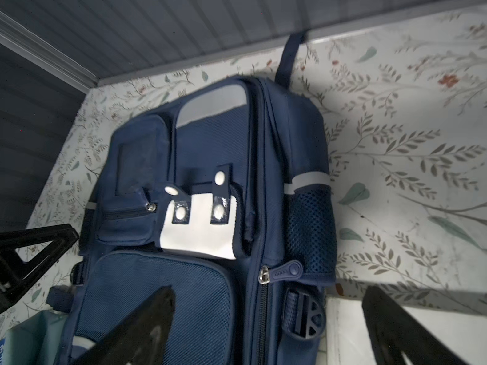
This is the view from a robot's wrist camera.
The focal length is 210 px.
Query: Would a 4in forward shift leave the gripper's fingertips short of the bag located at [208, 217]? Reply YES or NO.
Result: YES.
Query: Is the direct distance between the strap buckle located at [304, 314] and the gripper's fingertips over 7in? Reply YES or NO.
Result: NO.
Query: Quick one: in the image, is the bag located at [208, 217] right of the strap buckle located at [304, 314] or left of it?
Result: Left.
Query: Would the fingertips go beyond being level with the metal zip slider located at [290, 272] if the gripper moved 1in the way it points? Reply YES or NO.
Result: NO.
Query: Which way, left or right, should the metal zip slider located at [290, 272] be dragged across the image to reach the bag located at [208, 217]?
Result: Left.
